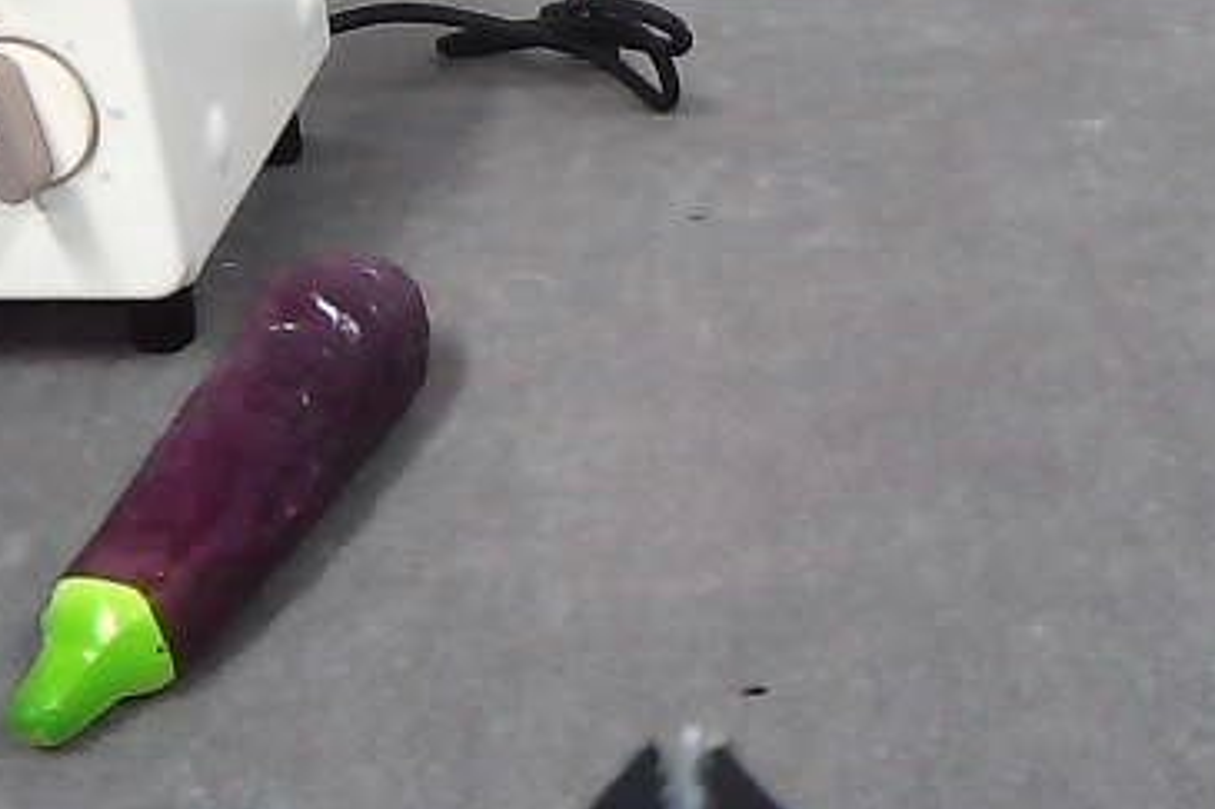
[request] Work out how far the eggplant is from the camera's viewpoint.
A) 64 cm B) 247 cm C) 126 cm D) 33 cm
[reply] D
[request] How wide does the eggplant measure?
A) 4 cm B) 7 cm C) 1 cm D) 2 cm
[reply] A
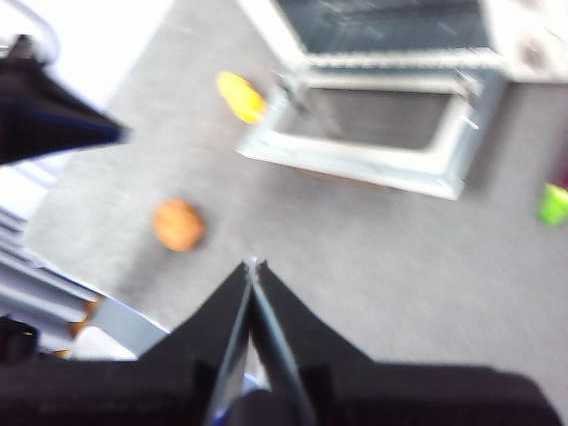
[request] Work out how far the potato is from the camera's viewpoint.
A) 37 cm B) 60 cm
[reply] B
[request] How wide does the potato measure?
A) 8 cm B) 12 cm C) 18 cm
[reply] A
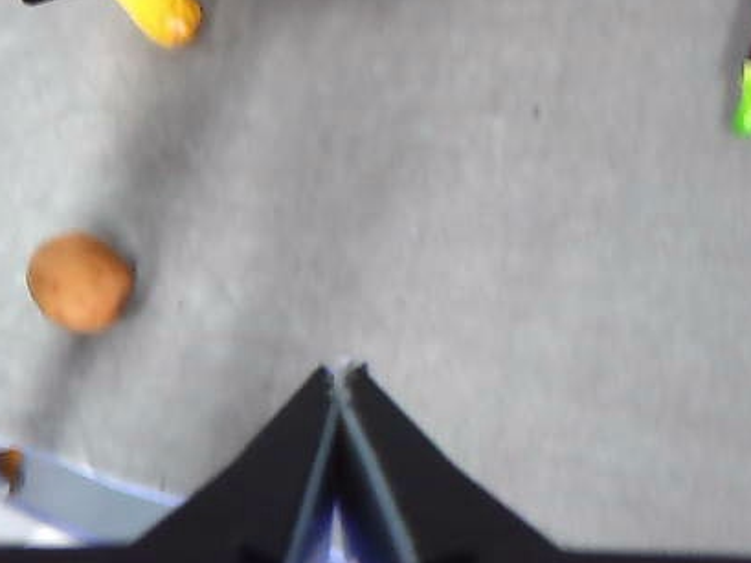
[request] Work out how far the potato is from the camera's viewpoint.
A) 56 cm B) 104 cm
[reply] A
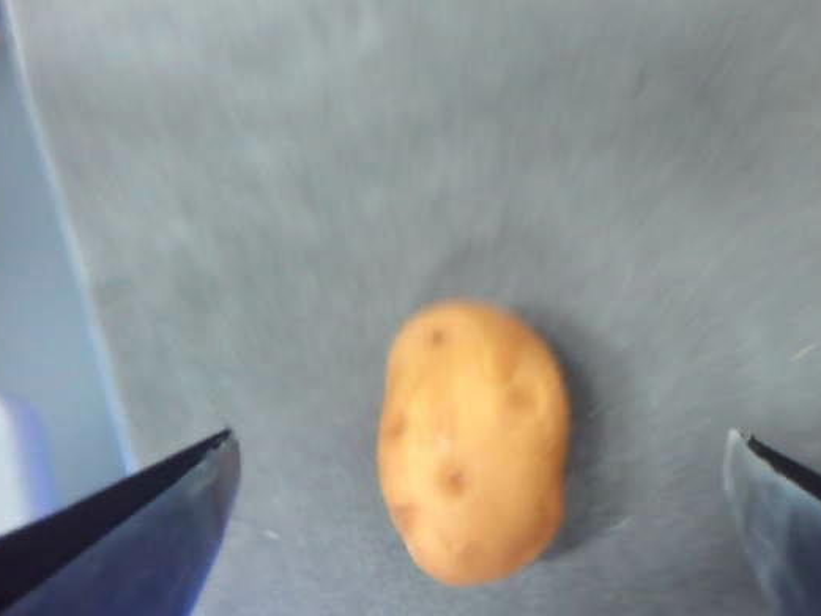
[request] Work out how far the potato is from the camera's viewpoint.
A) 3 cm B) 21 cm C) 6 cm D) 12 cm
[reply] B
